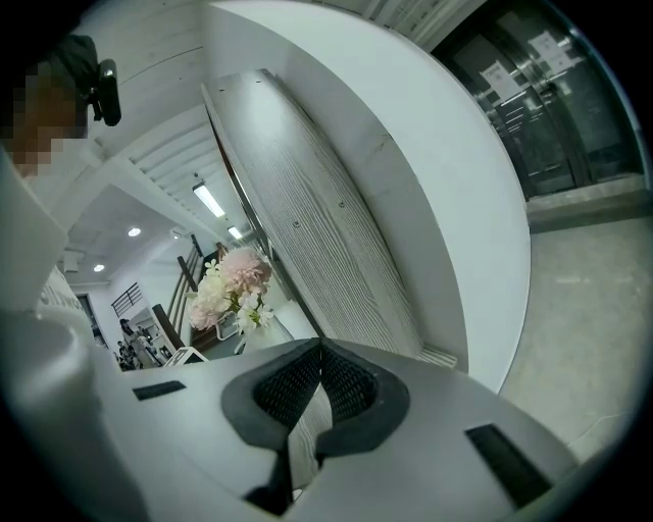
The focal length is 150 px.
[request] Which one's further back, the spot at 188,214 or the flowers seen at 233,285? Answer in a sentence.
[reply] That would be the spot at 188,214.
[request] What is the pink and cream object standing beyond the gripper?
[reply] It is a bouquet of flowers.
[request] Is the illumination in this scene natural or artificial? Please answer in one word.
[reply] Artificial
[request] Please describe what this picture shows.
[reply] A fisheye view from a gripper with dark jaws shows a curved white counter with a grey wood-grain surface, a bouquet of pink and cream flowers, a partly visible person with a pixelated face, and glass doors in an indoor space.
